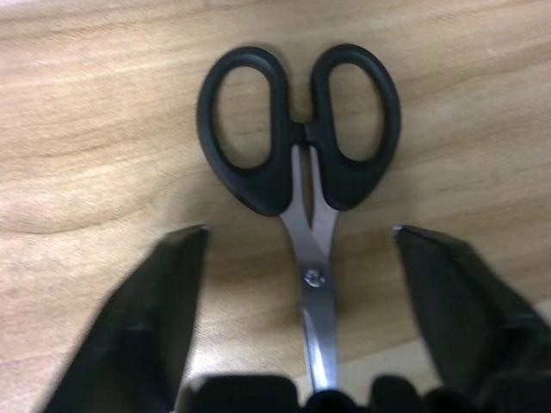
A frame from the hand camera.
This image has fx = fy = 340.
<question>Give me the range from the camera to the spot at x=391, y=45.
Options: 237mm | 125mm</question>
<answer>125mm</answer>
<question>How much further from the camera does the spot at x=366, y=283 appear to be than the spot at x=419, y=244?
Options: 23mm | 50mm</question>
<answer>23mm</answer>
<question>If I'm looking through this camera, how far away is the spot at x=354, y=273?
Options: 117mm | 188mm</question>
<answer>117mm</answer>
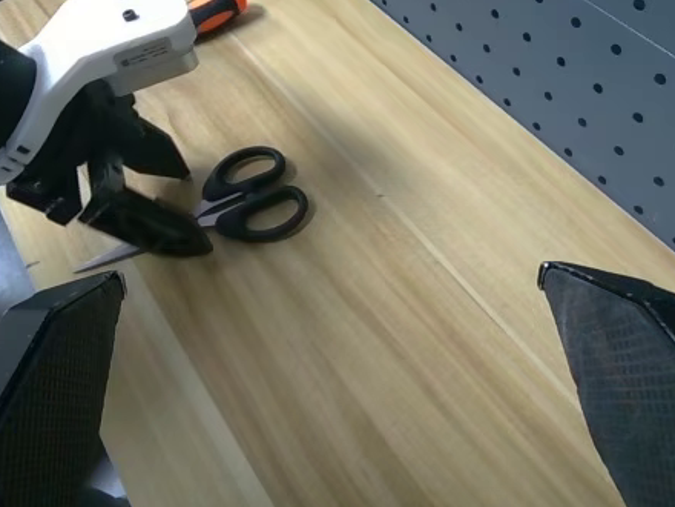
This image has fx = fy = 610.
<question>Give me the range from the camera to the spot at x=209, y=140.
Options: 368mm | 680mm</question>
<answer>368mm</answer>
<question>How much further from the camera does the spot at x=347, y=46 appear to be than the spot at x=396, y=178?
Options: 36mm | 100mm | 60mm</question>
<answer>60mm</answer>
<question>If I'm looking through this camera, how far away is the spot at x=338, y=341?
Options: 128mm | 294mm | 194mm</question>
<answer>294mm</answer>
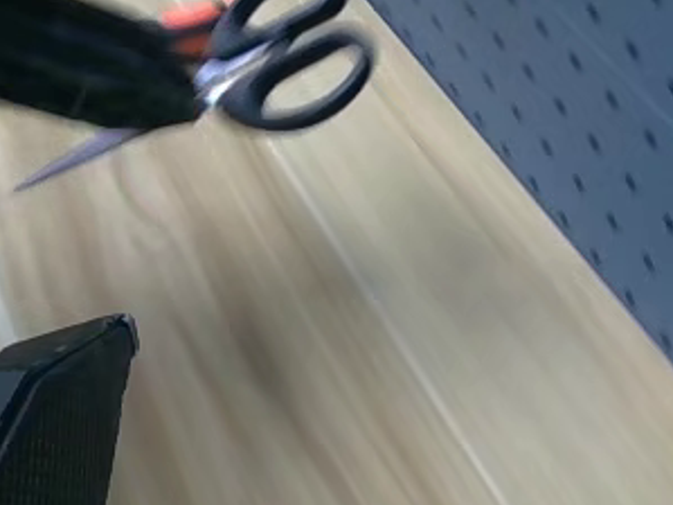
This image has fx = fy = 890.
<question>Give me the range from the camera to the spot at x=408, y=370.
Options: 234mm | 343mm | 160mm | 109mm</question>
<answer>343mm</answer>
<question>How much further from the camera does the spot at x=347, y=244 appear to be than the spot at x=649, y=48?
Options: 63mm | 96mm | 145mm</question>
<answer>63mm</answer>
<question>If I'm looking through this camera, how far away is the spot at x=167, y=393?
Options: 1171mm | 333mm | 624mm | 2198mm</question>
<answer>333mm</answer>
